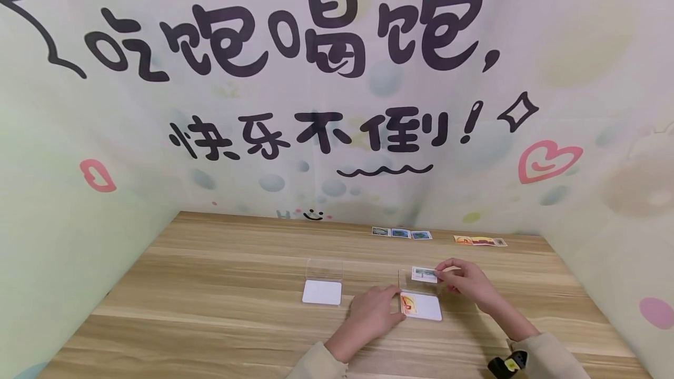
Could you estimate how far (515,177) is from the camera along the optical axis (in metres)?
0.549

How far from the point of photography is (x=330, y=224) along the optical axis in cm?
68.8

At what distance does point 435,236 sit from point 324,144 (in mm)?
401

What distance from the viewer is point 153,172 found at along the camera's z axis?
1.939 ft

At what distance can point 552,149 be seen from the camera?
507 millimetres

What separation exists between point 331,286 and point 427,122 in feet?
1.326

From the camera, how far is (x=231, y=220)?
0.689m

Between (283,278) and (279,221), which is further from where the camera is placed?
(279,221)

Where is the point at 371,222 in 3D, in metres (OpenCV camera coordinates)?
(0.091, 0.098, 0.680)

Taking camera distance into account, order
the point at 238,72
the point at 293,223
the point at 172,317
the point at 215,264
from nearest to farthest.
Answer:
the point at 238,72
the point at 172,317
the point at 215,264
the point at 293,223

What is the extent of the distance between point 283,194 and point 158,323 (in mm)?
364

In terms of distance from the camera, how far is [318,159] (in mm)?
545

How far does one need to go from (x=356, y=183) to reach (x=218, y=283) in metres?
0.380

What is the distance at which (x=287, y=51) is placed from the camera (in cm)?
39.9

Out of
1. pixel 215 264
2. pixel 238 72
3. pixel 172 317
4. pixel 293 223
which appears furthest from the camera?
pixel 293 223

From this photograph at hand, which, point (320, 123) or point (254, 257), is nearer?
point (320, 123)

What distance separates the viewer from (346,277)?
55.3cm

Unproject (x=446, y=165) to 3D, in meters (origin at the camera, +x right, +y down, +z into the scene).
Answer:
(0.222, -0.054, 0.513)

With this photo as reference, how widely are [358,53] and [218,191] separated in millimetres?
476

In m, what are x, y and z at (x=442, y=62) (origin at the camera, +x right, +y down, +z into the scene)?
(0.154, -0.208, 0.372)

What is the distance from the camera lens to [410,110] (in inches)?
16.98

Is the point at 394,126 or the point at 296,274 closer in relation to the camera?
the point at 394,126

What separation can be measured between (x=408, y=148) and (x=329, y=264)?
0.332 metres
